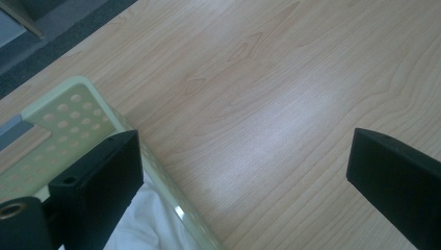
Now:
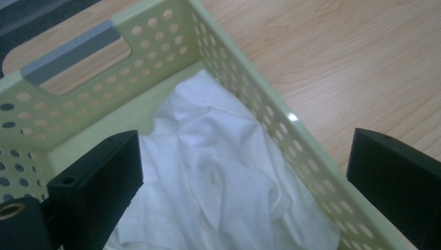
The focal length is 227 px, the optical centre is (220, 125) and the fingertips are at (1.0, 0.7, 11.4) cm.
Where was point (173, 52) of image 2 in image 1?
[96, 122]
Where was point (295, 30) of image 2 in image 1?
[211, 81]
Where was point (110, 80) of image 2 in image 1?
[38, 158]
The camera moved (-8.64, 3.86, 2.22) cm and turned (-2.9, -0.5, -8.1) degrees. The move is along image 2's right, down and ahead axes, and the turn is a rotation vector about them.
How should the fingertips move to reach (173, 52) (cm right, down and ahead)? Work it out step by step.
Same point in image 1: (96, 122)
Lens distortion: small
Corrected for the turn = (96, 122) rotated by (2.9, 0.5, 8.1) degrees = (101, 93)
Disparity in x = 101 - 173 = -72 px
Pixels from centre = 101 - 220 = -119 px
Depth = (focal length * move right - pixels from centre * move ahead) / disparity = (227 * (-8.64) - (-119) * 2.22) / (-72) = (-1961.28 - (-264.18)) / (-72) = -1697.1 / (-72) = 23.6 cm
Right of the camera = (x - centre x) * depth / focal length = (173 - 220) * 23.6 / 227 = -4.9 cm
Down from the camera = (y - centre y) * depth / focal length = (52 - 125) * 23.6 / 227 = -7.6 cm
Offset = (right, down, depth) - fingertips = (-4.9, -7.6, 23.6) - (1.0, 0.7, 11.4) = (-5.9, -8.3, 12.2) cm
Would the fingertips close on that exact spot? no
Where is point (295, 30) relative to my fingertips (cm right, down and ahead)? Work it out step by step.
Same point in image 1: (211, 81)
Lens distortion: small
Corrected for the turn = (211, 81) rotated by (2.9, 0.5, 8.1) degrees = (220, 68)
Disparity in x = 220 - 295 = -75 px
Pixels from centre = 220 - 220 = 0 px
Depth = (focal length * move right - pixels from centre * move ahead) / disparity = (227 * (-8.64) - 0 * 2.22) / (-75) = (-1961.28 - 0) / (-75) = -1961.28 / (-75) = 26.2 cm
Right of the camera = (x - centre x) * depth / focal length = (295 - 220) * 26.2 / 227 = 8.7 cm
Down from the camera = (y - centre y) * depth / focal length = (30 - 125) * 26.2 / 227 = -11.0 cm
Offset = (right, down, depth) - fingertips = (8.7, -11.0, 26.2) - (1.0, 0.7, 11.4) = (7.7, -11.7, 14.8) cm
Would the fingertips close on that exact spot? no
